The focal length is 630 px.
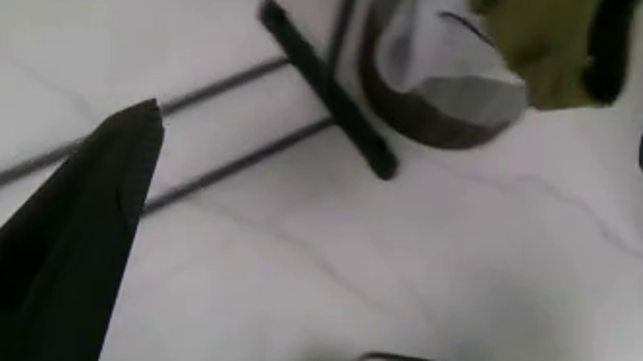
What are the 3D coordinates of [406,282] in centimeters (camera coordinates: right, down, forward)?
(13.5, 15.7, 97.8)

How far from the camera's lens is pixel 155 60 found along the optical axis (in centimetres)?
109.1

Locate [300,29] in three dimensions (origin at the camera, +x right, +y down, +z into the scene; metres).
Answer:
(-0.036, -0.286, 1.175)

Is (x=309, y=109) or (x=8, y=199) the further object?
(x=309, y=109)

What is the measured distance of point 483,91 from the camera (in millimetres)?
828

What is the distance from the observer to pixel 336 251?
981 millimetres

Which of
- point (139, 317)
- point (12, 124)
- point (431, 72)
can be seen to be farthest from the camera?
point (12, 124)

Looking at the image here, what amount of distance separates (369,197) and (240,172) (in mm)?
214

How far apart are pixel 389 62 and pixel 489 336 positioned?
466 mm

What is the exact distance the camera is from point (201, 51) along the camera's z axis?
43.90 inches

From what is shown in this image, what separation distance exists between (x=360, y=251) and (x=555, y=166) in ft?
1.353

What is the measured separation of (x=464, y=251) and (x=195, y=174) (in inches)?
17.63

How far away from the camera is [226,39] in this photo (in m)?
1.135

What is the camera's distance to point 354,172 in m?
1.050

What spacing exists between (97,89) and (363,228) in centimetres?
49.5

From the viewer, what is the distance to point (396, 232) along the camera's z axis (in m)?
1.014

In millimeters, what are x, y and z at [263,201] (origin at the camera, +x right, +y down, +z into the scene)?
(-87, 32, 999)

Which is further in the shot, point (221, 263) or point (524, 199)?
point (524, 199)

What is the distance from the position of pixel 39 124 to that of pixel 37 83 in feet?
0.259

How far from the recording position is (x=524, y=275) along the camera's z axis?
1.019 meters

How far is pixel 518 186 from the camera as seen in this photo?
1093 millimetres

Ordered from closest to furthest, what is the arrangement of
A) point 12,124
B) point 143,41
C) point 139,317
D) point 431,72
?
point 431,72, point 139,317, point 12,124, point 143,41

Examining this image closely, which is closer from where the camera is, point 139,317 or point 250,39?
point 139,317
